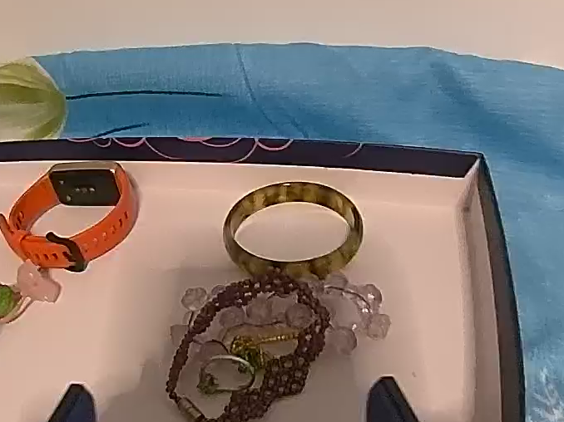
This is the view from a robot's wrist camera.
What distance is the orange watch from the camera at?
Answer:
~0.26 m
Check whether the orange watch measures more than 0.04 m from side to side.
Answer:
yes
